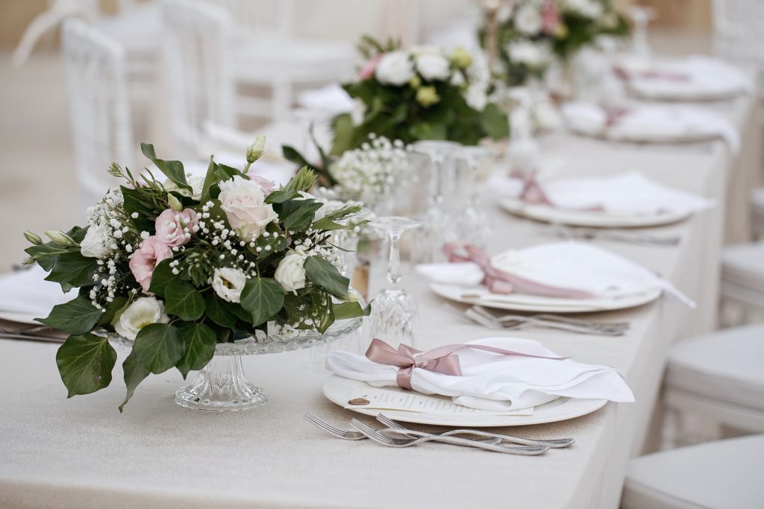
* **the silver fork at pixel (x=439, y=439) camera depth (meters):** 1.421
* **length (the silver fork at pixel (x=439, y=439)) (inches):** 7.3
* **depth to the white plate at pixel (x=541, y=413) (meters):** 1.459
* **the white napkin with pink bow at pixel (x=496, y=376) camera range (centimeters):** 148.8
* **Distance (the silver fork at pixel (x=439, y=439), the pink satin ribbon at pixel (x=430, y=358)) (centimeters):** 12.9
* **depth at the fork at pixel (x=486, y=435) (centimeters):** 142.3
